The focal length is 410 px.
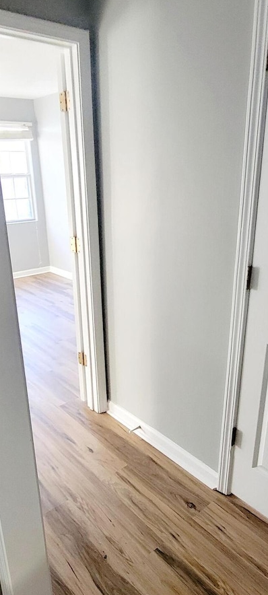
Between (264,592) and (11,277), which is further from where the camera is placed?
(264,592)

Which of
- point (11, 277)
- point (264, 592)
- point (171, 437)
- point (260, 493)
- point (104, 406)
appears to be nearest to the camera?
point (11, 277)

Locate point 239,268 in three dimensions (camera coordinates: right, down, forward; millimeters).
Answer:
(404, -107, 1565)

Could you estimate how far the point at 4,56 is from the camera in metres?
3.44

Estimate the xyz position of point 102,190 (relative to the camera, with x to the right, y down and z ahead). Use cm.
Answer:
(-17, -57, 222)

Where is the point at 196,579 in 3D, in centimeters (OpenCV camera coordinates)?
(23, 105, 146)

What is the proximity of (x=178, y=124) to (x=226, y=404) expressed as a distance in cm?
118

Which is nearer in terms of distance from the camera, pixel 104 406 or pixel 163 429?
pixel 163 429

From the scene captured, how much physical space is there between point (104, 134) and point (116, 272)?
700 mm

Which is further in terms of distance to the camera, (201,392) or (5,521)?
(201,392)

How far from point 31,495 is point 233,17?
1638 millimetres

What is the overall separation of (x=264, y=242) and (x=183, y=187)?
0.44 metres

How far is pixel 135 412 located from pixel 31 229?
14.2 ft

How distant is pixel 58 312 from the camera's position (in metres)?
4.45

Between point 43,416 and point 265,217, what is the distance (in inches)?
70.9

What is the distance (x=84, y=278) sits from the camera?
2354 mm

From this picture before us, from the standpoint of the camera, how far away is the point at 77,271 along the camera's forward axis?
7.86 ft

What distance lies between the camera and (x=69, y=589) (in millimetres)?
1433

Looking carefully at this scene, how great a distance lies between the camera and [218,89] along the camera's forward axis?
1518 millimetres

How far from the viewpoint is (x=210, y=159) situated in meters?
1.59

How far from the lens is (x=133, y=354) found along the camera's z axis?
2266 mm

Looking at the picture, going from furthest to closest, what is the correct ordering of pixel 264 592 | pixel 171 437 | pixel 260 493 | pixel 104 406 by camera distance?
pixel 104 406
pixel 171 437
pixel 260 493
pixel 264 592

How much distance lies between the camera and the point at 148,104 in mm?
1817
